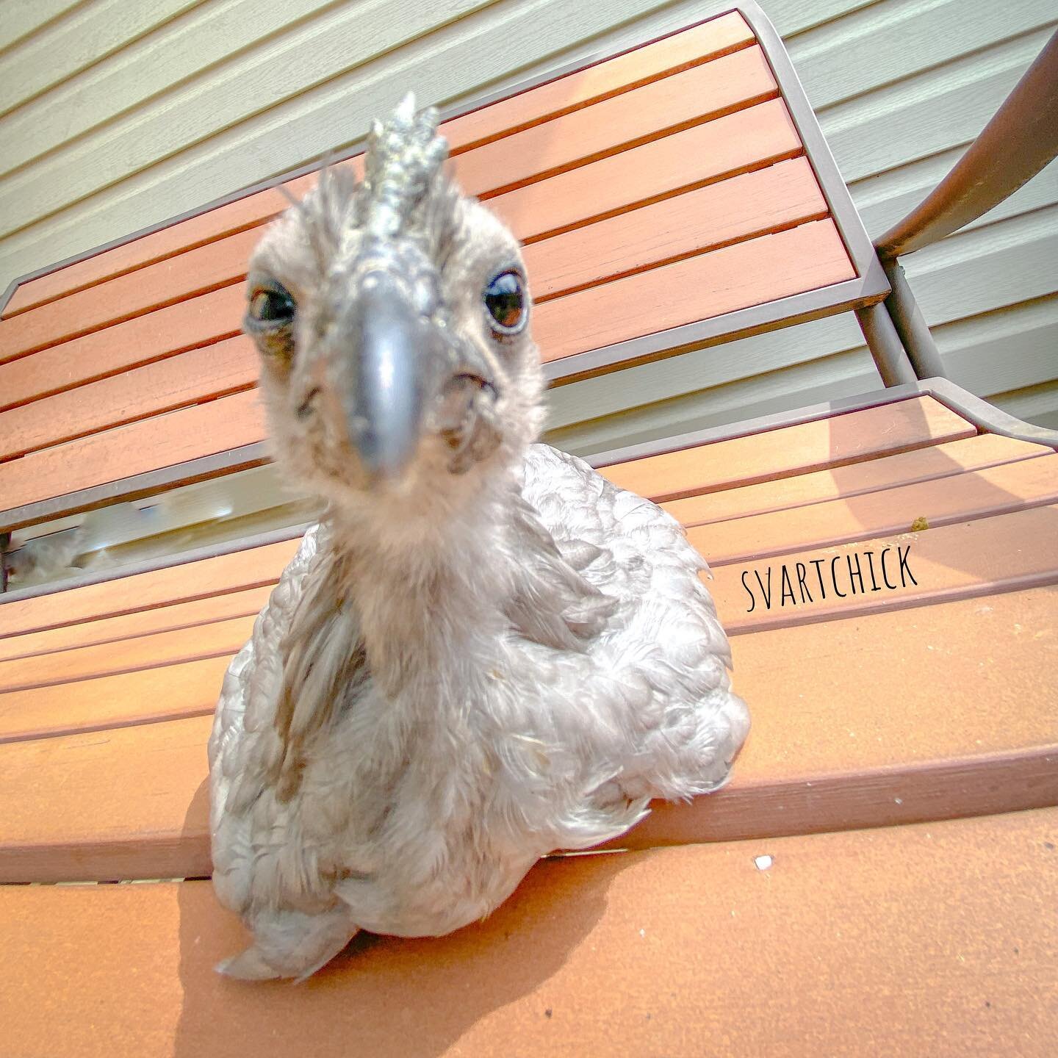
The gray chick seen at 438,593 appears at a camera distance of 8 in.
